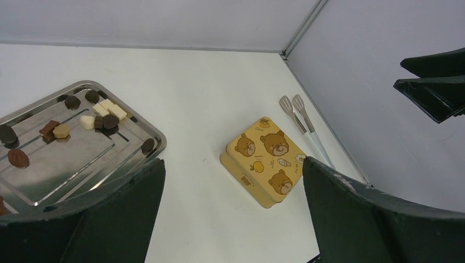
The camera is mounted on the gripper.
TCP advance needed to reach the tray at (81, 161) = 17.3 cm
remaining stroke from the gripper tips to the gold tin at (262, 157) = 24.3 cm
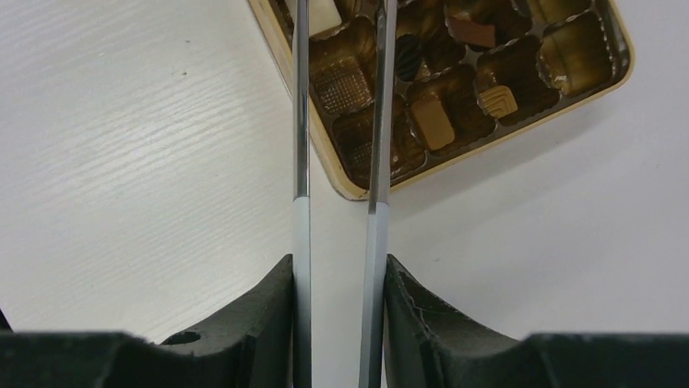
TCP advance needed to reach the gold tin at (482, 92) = 12.7 cm
